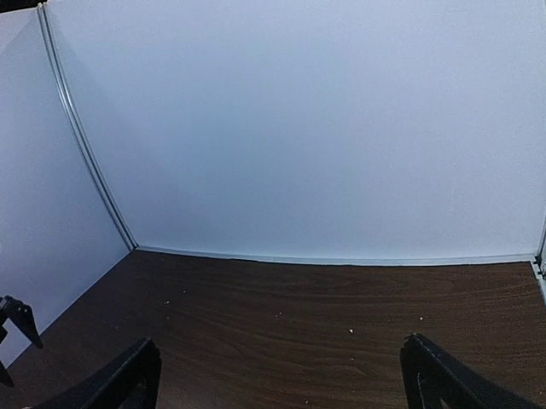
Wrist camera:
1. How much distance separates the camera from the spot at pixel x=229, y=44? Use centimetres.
around 47 centimetres
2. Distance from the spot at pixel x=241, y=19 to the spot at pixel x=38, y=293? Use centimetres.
around 89 centimetres
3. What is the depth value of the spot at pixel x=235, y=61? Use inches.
around 19 inches
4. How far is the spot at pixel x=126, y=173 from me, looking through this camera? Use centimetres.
around 77 centimetres
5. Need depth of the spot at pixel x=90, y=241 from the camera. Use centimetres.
around 81 centimetres
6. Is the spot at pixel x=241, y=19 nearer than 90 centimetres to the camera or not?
yes
